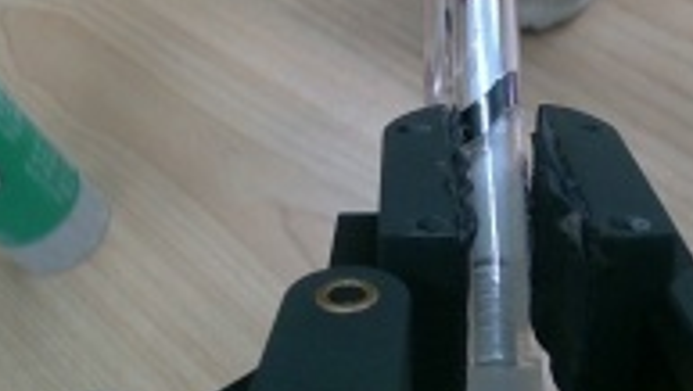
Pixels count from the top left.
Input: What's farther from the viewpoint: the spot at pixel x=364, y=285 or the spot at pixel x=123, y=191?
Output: spot at pixel x=123, y=191
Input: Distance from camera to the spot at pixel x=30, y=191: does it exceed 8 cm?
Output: yes
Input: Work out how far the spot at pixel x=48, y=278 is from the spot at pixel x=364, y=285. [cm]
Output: 14.6
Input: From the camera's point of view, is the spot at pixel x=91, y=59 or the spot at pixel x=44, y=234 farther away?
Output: spot at pixel x=91, y=59
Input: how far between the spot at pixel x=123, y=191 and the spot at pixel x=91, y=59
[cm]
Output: 5.1
